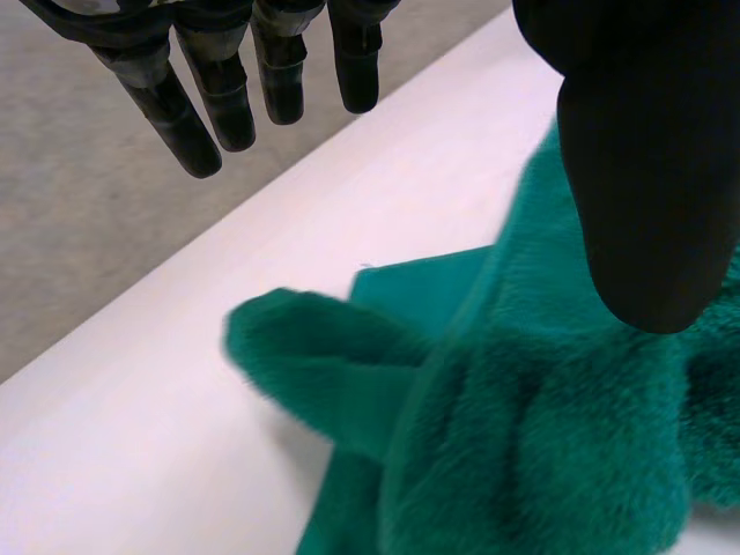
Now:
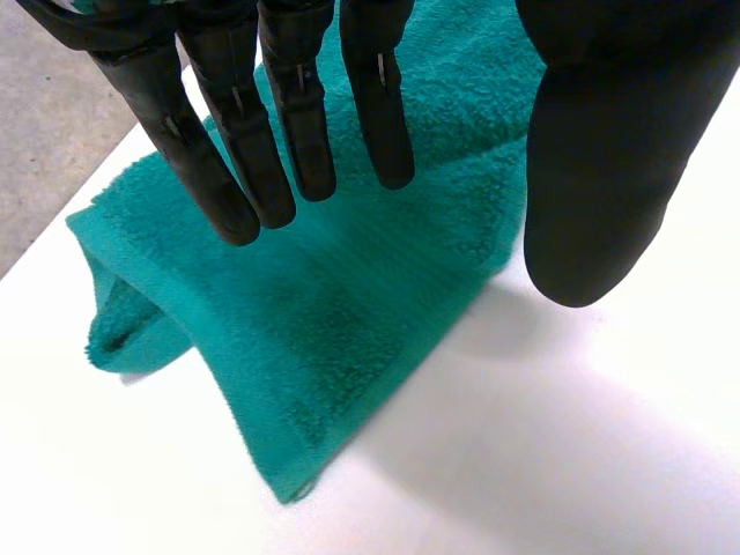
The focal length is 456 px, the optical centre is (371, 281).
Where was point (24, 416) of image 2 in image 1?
[116, 415]
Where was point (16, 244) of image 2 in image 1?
[144, 266]
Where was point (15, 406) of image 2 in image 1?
[111, 403]
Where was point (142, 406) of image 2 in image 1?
[210, 436]
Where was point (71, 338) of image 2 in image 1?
[167, 359]
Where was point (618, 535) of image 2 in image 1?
out of view
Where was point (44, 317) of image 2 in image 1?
[150, 334]
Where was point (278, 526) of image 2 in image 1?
out of view
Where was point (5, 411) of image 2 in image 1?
[103, 405]
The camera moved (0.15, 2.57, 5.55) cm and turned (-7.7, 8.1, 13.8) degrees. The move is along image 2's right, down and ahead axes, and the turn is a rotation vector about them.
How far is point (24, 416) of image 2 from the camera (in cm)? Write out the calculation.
Match in image 1: (116, 415)
Lens distortion: small
Corrected for the turn = (116, 415) rotated by (7.7, -8.1, -13.8) degrees = (73, 427)
Disparity in x = 73 − 24 = 49 px
Pixels from centre = 73 − 371 = -298 px
Depth = (focal length × move right − pixels from centre × move ahead) ÷ disparity = (456 × 0.15 − (-298) × 5.55) ÷ 49 = (68.4 − (-1653.9)) ÷ 49 = 1722.3 ÷ 49 = 35.1 cm
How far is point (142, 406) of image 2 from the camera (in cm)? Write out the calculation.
Match in image 1: (210, 436)
Lens distortion: small
Corrected for the turn = (210, 436) rotated by (7.7, -8.1, -13.8) degrees = (179, 419)
Disparity in x = 179 − 142 = 37 px
Pixels from centre = 179 − 371 = -192 px
Depth = (focal length × move right − pixels from centre × move ahead) ÷ disparity = (456 × 0.15 − (-192) × 5.55) ÷ 37 = (68.4 − (-1065.6)) ÷ 37 = 1134 ÷ 37 = 30.6 cm
